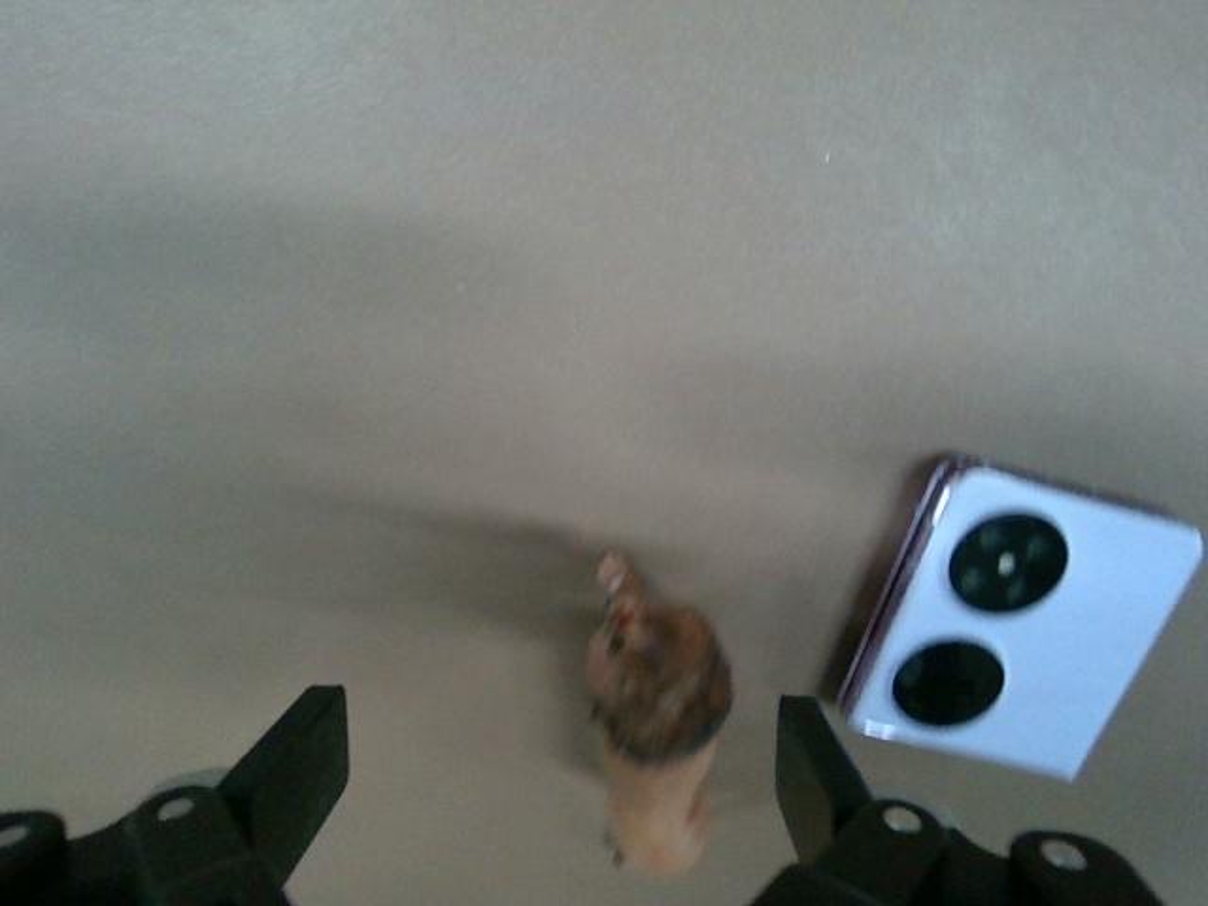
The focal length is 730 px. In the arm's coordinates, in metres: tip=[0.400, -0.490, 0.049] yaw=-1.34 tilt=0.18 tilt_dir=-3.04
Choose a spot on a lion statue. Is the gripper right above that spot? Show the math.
Lion statue: at (655, 708)
Spot straight below the gripper: (578, 624)
Gap right in the image ~ 0.021 m
Gap up in the image ~ 0.001 m
Image right, in the arm's axes = (cos(yaw), sin(yaw)) = (cos(-1.34), sin(-1.34)) = (0.229, -0.973)
Image up, in the arm's axes = (-sin(yaw), cos(yaw)) = (0.973, 0.229)
Move = gap right * image right + gap up * image up = 0.021 * (0.229, -0.973) + 0.001 * (0.973, 0.229) = (0.006, -0.020) m
Goal = tip + move = (0.400, -0.490) + (0.006, -0.020) = (0.406, -0.510) m
Distance to move = sqrt(0.006**2 + (-0.020)**2) = 0.021 m
Lined up (within 0.02 m)? 0.021 >= 0.02, so no
